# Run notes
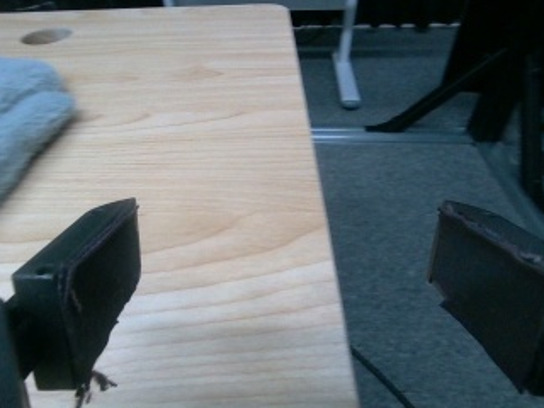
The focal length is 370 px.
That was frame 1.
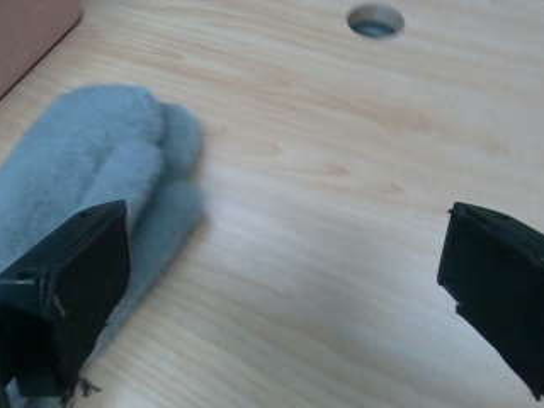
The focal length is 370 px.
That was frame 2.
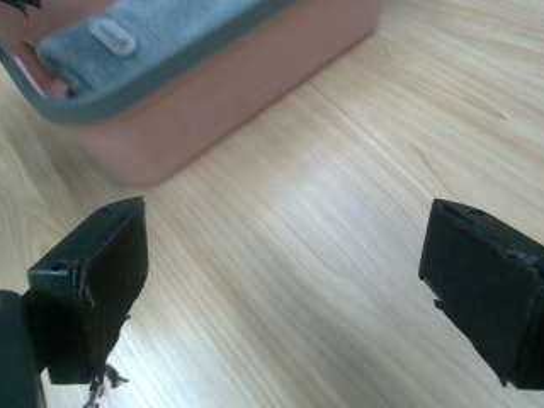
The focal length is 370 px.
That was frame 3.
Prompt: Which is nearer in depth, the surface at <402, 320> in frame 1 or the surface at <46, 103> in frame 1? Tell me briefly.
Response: The surface at <46, 103> in frame 1.

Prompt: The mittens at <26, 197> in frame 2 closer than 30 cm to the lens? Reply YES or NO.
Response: YES

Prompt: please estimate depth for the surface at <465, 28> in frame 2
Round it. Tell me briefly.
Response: The surface at <465, 28> in frame 2 sits about 33 cm away.

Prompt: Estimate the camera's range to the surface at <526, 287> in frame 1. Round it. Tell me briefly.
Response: It's about 7 cm away.

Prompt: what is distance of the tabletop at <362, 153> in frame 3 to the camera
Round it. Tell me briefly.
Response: 25 cm or so.

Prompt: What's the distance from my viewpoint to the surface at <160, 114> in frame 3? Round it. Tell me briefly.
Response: Looks like 20 cm.

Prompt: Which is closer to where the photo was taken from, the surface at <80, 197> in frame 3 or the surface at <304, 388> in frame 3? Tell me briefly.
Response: Closer: the surface at <304, 388> in frame 3

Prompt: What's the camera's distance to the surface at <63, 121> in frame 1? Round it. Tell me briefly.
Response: Somewhere near 22 cm.

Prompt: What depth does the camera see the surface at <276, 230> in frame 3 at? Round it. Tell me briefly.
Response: 22 cm.

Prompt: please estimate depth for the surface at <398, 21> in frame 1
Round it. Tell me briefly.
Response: 203 cm, roughly.

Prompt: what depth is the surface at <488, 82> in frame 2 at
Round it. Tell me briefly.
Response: It's about 29 cm away.

